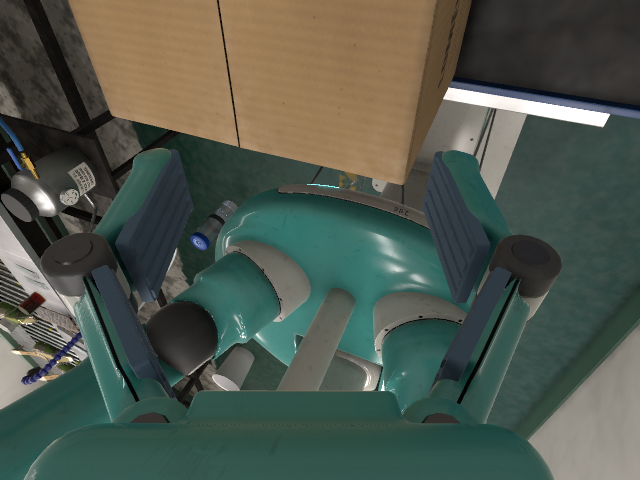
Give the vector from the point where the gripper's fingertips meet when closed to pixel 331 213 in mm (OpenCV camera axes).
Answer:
(21, -21, 440)

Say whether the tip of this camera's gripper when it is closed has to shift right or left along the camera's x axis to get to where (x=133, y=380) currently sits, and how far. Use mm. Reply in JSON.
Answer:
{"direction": "left", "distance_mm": 32}

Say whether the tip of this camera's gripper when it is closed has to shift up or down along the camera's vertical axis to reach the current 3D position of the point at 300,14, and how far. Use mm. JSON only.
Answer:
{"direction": "up", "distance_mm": 120}

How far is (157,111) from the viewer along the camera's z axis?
0.347 meters

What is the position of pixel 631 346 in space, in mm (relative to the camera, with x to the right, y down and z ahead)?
(1104, 377, 1429)

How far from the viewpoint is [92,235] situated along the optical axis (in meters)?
0.099

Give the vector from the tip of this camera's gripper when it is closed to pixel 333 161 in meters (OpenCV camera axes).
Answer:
(0.015, -0.043, 0.173)

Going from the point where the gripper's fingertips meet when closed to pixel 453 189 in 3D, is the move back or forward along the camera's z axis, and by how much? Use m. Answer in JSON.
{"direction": "back", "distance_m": 0.019}

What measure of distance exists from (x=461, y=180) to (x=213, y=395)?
90 millimetres

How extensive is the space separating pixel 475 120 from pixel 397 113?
958 mm

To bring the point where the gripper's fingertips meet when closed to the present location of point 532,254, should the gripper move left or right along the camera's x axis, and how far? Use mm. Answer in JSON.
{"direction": "right", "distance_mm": 55}

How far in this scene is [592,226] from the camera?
1.403m

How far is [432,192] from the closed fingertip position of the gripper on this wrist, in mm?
42

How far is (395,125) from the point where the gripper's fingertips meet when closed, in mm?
156

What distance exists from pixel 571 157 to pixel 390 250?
3.430 feet

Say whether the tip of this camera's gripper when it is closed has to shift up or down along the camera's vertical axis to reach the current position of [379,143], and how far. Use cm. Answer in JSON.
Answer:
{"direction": "up", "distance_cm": 5.1}

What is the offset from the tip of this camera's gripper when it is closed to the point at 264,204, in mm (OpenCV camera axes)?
(-82, -38, 492)

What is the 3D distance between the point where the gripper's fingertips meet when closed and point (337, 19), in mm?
155

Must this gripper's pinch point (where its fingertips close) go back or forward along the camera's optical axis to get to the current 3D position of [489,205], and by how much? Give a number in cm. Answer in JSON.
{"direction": "back", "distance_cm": 2.4}

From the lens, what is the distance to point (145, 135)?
2007 millimetres
